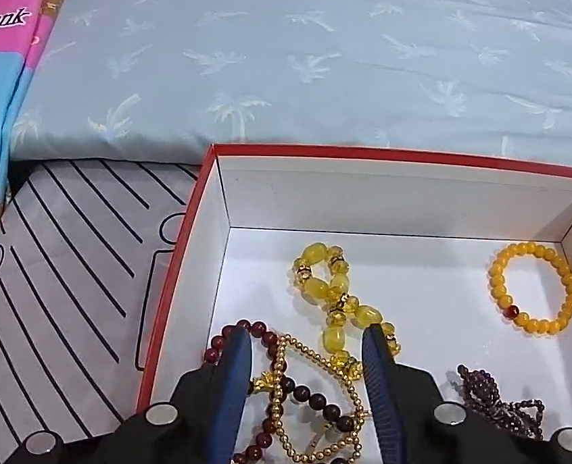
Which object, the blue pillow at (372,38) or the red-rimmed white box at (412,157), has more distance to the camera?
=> The blue pillow.
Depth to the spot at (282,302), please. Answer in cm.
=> 22.0 centimetres.
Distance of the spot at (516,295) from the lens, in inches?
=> 8.5 inches.
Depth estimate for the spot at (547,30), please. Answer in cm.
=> 39.5 centimetres.
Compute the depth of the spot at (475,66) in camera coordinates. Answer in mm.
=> 318 millimetres.
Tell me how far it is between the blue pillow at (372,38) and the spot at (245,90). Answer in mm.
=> 141 millimetres.
